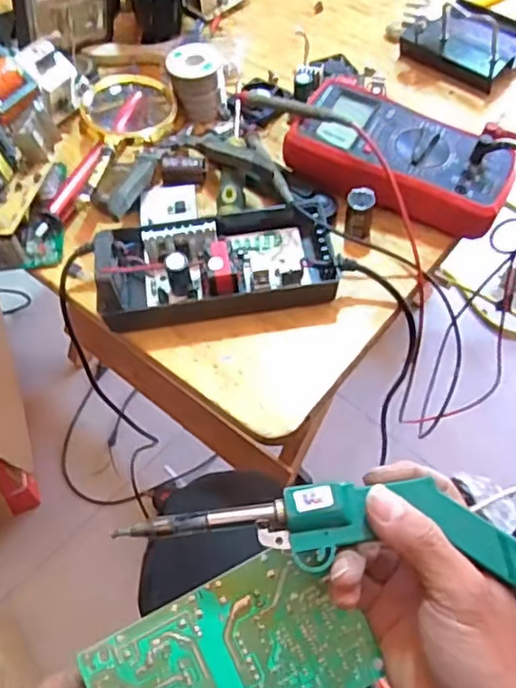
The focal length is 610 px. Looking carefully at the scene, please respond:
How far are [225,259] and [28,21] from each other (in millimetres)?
361

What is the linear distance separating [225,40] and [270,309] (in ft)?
1.121

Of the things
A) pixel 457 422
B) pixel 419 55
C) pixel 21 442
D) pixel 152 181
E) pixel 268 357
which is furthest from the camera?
pixel 457 422

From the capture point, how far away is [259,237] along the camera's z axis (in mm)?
485

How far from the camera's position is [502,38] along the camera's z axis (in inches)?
24.17

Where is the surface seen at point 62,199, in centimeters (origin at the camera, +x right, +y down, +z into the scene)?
(-16.6, -12.2, 51.1)

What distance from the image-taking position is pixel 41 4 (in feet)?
1.986

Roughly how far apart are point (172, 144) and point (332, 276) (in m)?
0.208

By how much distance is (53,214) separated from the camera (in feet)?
1.672

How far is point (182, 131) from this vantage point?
57.1 centimetres

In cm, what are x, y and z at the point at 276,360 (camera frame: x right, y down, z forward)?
(1.4, 1.2, 44.6)

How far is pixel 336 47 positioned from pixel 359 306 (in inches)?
13.09

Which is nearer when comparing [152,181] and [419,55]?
[152,181]

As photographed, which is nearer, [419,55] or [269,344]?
[269,344]

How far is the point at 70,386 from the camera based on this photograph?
1063 millimetres

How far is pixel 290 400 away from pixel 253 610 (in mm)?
138

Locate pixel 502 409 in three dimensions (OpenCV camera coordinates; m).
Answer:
(0.415, 0.111, 1.037)

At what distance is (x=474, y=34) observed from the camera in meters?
0.582

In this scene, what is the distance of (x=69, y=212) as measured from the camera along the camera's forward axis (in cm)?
51.5

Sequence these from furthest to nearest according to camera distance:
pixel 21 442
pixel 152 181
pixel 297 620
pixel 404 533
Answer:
pixel 21 442
pixel 152 181
pixel 297 620
pixel 404 533

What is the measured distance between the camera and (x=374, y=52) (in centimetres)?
63.5

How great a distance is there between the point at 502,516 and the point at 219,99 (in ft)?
2.179

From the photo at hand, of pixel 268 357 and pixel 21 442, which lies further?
pixel 21 442
